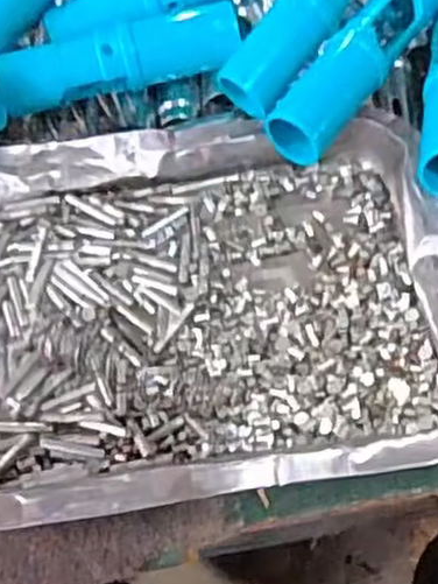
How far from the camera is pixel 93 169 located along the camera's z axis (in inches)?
15.80

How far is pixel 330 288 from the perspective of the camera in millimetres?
375

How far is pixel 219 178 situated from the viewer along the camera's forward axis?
410 mm

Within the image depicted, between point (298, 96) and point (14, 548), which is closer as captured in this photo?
point (14, 548)

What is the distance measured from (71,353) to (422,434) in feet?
0.536

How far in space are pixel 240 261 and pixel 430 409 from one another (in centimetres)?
11.7

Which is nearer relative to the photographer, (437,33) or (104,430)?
(104,430)

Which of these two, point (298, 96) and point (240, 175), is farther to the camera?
point (240, 175)

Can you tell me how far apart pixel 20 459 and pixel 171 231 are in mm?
135

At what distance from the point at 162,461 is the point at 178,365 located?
4.8cm

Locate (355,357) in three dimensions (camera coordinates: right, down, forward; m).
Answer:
(0.062, 0.030, 0.354)

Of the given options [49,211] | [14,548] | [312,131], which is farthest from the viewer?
[49,211]

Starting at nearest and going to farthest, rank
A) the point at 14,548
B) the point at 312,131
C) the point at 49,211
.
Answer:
the point at 14,548 → the point at 312,131 → the point at 49,211

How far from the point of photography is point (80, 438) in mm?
346

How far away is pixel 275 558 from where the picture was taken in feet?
2.828

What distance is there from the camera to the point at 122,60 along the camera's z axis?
0.401 metres

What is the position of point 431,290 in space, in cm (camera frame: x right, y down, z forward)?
(9.6, 0.0, 35.3)

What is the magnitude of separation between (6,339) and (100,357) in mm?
46

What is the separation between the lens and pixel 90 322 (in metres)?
0.377

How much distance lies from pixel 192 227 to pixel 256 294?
4.9 centimetres

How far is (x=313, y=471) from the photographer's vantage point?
0.313 metres

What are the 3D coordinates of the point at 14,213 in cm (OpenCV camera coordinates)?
(-10.0, -3.7, 40.1)

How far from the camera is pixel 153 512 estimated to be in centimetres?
33.5
